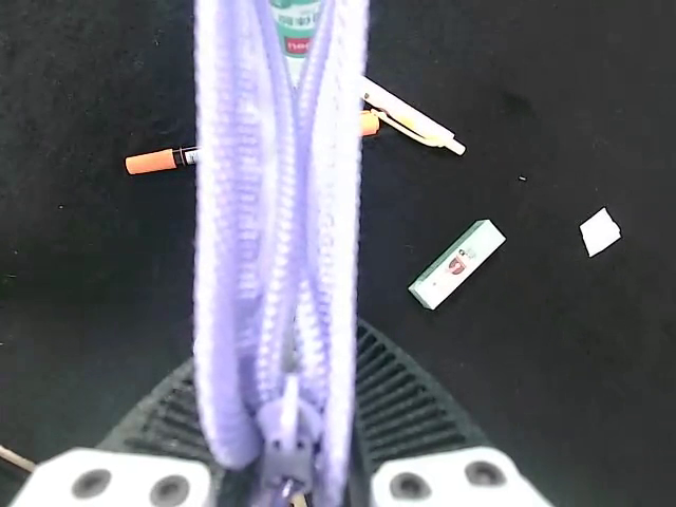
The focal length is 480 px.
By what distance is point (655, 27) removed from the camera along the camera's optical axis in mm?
305

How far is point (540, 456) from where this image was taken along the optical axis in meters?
0.294

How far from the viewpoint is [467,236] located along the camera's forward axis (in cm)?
28.3

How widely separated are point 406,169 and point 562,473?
0.210 meters

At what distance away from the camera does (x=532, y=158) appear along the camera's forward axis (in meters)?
0.293

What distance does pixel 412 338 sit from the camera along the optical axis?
0.938 feet

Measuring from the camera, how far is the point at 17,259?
26.8 centimetres

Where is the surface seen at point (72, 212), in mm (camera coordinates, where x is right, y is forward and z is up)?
(-146, 269, 19)

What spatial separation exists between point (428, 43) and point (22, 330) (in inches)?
11.26

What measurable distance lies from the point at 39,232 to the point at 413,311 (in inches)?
8.58

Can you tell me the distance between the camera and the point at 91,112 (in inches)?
10.54

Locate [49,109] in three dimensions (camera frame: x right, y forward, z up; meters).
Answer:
(-0.157, 0.265, 0.076)

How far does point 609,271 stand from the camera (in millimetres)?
298

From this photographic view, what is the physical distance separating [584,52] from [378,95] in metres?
0.136

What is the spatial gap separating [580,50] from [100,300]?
0.325 meters

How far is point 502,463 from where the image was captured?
7.8cm

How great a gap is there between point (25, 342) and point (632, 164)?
37.6cm

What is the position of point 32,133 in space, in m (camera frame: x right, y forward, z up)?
(-0.166, 0.265, 0.063)
